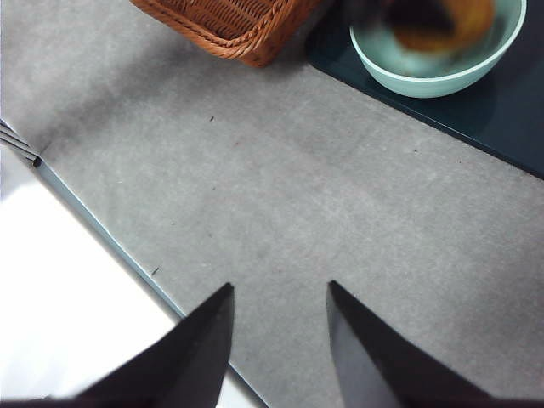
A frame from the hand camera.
Input: What planar move lines the claw up with the bowl at 426,80, no forward motion, in centimetres?
Output: Shift 10.1 centimeters right and 5.5 centimeters up.
Input: How far must you still advance to be level with the bowl at 426,80, in centimetres?
Output: Something like 17.5 centimeters.
